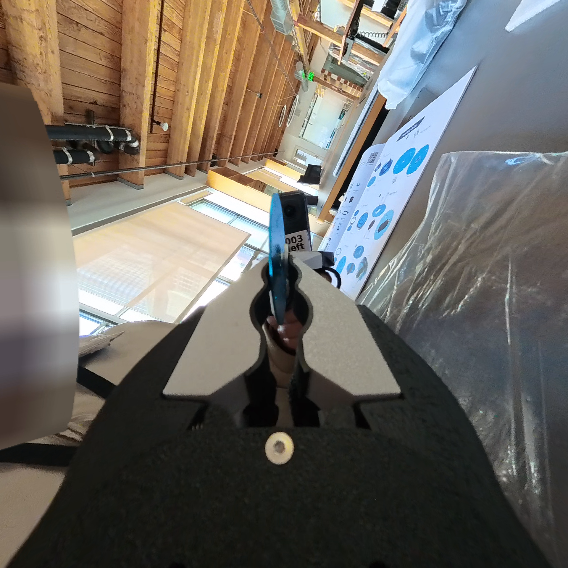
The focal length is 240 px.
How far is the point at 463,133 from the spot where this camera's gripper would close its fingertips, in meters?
0.207

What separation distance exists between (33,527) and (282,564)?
0.904 ft

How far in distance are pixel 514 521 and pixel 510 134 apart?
0.684 feet

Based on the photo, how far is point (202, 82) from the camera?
164.71 inches

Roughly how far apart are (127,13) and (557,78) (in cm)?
423.7

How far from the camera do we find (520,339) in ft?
0.332

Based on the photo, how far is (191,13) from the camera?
3426 millimetres

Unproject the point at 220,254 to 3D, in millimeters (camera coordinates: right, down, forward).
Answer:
(-876, -404, 3275)

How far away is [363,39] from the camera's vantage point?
129.80 inches

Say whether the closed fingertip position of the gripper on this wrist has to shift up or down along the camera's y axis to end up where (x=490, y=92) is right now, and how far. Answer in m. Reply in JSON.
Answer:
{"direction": "up", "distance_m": 0.142}

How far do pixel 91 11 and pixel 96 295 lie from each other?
2798 mm

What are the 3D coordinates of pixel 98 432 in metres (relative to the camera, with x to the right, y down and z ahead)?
(-0.044, 0.035, 0.056)

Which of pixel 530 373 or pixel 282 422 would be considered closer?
pixel 530 373

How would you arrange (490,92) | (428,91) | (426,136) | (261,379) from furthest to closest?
(428,91) > (426,136) > (490,92) > (261,379)

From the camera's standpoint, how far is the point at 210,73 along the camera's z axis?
4.100 meters

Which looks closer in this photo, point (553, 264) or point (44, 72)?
point (553, 264)

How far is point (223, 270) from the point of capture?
10.977 feet

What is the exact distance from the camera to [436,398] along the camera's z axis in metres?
0.062

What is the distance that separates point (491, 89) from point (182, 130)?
5.103 m

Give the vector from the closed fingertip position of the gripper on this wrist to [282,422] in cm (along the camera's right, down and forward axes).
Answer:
(-0.1, 19.0, 14.9)

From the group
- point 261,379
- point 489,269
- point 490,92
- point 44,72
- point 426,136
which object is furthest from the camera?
point 44,72

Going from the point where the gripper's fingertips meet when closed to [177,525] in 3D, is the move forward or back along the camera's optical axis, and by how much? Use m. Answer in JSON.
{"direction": "back", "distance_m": 0.112}

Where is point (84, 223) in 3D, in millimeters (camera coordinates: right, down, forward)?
(-2117, -642, 2528)

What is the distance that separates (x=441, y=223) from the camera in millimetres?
182

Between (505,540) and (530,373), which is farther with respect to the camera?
(530,373)

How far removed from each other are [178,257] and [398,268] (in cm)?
301.4

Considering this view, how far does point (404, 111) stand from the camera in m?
0.423
